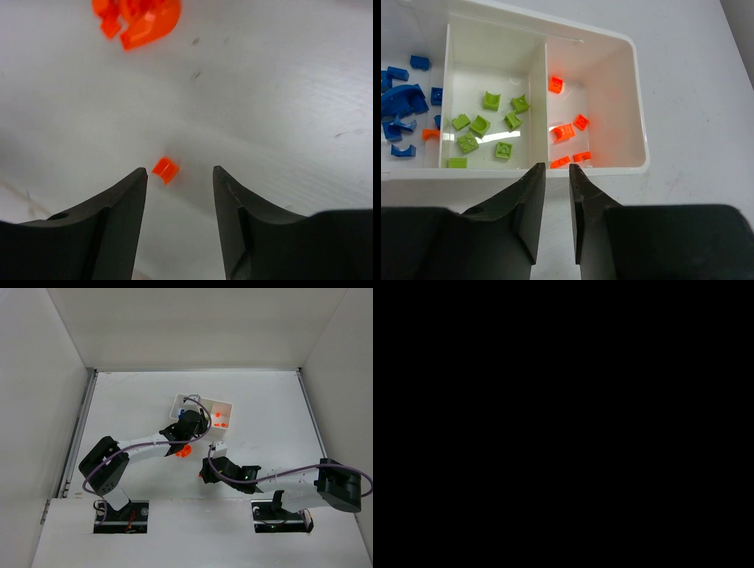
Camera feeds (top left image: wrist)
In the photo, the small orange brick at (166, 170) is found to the left of the gripper.
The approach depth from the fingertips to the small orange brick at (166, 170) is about 2.1 cm.
